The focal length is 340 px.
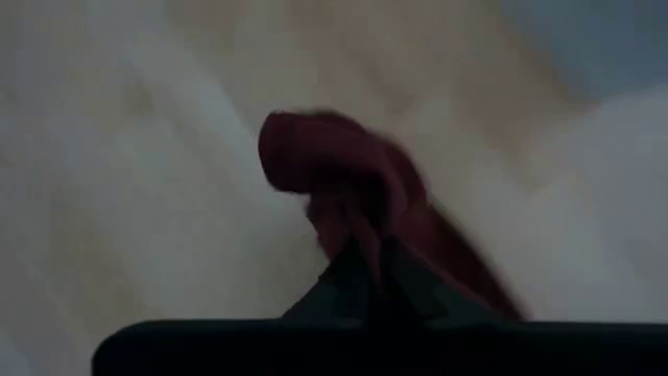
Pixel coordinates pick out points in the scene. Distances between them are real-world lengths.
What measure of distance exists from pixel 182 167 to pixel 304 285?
114mm

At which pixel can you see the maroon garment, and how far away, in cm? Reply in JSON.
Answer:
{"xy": [359, 235], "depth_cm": 9.8}

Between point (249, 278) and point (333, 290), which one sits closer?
point (333, 290)

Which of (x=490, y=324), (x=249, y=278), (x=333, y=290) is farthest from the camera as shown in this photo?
(x=249, y=278)

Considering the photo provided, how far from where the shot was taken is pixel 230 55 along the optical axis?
0.762 feet

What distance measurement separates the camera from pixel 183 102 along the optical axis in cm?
23.0

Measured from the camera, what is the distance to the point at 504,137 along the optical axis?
0.758 ft

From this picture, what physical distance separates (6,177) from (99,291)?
10.1 cm

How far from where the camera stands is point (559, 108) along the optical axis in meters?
0.233

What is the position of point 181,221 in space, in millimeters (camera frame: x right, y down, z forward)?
(-104, 21, 226)

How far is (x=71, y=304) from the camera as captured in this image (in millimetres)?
223

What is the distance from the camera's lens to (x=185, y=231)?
226mm

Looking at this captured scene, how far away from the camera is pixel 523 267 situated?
0.226 metres

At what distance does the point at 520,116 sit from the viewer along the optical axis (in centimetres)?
23.2

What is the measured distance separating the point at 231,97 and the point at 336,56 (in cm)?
7.7

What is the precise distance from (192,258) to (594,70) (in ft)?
1.000

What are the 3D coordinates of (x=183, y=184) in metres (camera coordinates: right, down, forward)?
(-0.103, -0.004, 0.227)
